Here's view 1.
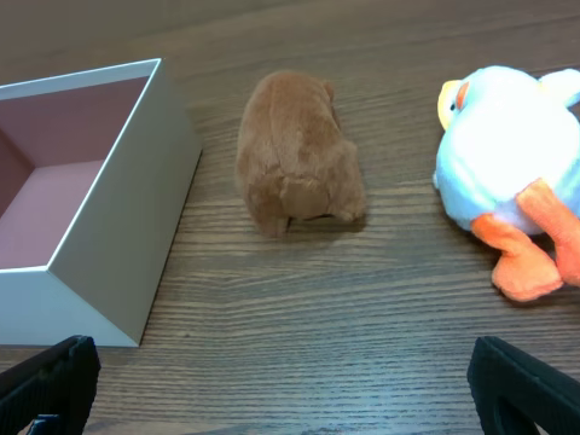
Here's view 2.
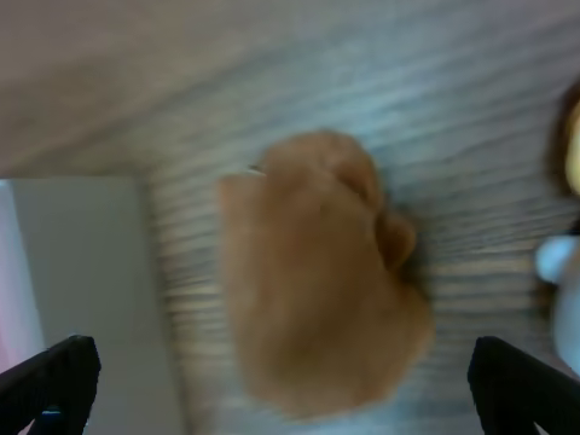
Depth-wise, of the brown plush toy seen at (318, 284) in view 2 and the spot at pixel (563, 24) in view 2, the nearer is the brown plush toy seen at (318, 284) in view 2.
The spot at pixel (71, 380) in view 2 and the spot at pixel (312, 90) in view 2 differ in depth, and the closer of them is the spot at pixel (71, 380) in view 2.
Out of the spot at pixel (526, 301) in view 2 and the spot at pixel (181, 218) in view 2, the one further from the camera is the spot at pixel (181, 218) in view 2.
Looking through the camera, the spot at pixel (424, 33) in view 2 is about seven inches away.
